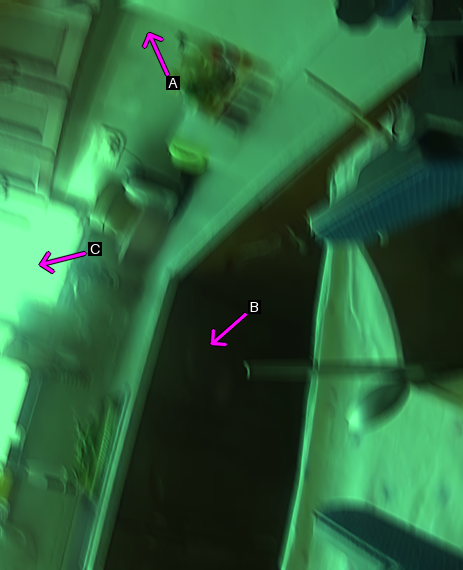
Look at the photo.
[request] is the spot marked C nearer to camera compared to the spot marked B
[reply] No
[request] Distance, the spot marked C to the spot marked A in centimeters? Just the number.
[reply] 114
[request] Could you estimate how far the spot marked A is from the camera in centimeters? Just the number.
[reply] 113
